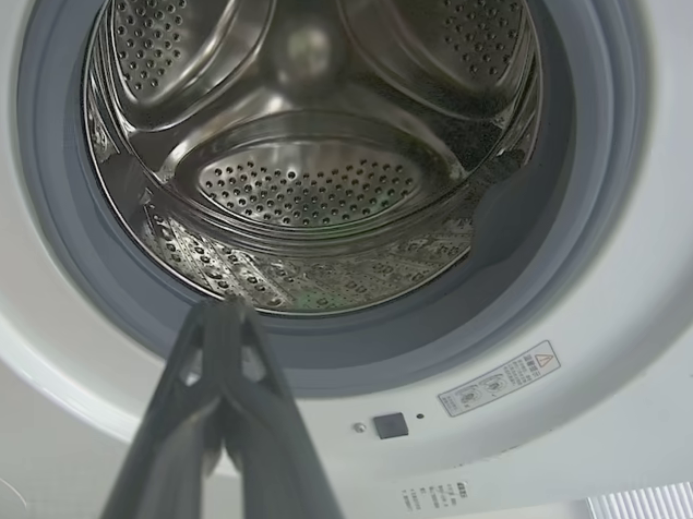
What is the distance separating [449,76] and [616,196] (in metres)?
0.390

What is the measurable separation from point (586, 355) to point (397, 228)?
1.387 ft

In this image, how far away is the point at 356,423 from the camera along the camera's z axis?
42.2 centimetres

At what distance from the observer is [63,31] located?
270 millimetres

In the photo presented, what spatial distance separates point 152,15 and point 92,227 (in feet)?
1.275

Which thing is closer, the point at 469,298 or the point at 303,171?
the point at 469,298

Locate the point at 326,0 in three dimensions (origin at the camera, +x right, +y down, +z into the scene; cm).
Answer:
(-2.3, -28.7, 61.8)

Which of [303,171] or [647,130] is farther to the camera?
[303,171]

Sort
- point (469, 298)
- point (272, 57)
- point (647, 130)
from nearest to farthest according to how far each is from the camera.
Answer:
point (647, 130) < point (469, 298) < point (272, 57)

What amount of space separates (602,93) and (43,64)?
29.3 cm

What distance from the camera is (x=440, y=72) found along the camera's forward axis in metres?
0.672

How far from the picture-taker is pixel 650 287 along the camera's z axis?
1.182 feet

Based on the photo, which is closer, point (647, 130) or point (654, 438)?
point (647, 130)

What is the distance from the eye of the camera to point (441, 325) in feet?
1.287

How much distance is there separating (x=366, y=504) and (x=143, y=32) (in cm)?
57.4

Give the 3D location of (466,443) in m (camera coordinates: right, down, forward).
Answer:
(0.087, 0.137, 0.420)

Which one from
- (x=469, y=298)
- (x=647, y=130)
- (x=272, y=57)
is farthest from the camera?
(x=272, y=57)

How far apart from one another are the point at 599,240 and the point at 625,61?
100mm

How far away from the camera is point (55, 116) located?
0.962 ft

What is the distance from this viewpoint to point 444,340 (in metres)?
0.383

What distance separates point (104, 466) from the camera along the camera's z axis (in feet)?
1.365

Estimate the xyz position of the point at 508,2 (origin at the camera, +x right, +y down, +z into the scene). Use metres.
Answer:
(0.163, -0.266, 0.614)

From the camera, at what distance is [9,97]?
11.21 inches
